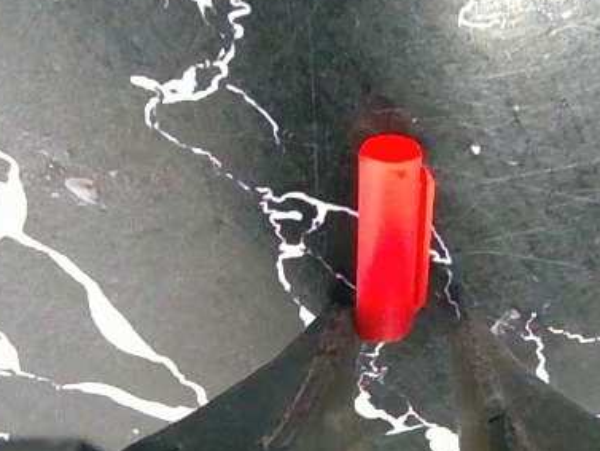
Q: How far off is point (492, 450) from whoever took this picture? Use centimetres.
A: 7.4 centimetres
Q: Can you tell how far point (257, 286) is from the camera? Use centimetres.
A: 14.5 centimetres
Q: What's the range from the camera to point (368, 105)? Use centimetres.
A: 12.0 centimetres
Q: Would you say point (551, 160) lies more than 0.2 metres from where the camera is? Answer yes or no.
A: no
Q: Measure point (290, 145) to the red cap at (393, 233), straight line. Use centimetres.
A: 2.4 centimetres
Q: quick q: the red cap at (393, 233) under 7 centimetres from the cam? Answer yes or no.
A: no
